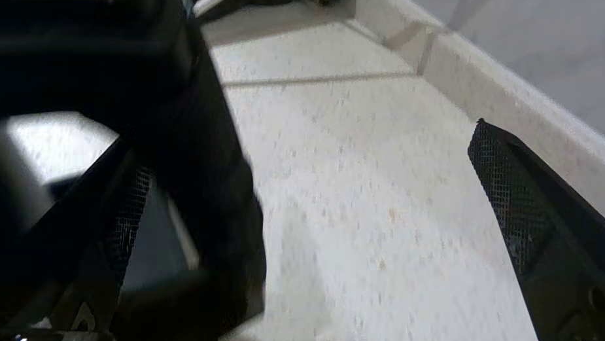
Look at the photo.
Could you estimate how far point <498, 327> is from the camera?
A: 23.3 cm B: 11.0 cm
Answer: A
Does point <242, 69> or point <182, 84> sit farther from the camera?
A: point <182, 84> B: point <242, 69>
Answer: B
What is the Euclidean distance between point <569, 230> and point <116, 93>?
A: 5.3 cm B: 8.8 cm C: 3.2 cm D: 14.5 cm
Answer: B
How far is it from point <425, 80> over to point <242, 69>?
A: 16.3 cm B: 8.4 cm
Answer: A
